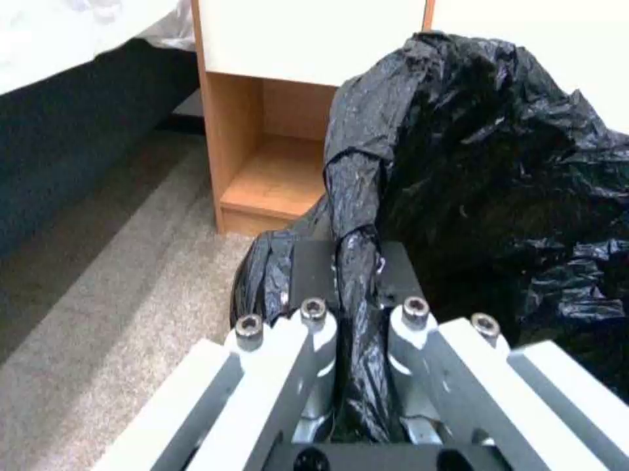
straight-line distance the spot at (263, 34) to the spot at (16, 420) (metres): 0.570
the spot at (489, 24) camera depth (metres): 0.480
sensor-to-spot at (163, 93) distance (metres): 0.663
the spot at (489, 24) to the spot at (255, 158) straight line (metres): 0.554
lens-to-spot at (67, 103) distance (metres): 0.448
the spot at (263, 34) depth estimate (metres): 0.522
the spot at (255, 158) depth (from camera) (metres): 0.830
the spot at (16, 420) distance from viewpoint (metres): 0.455
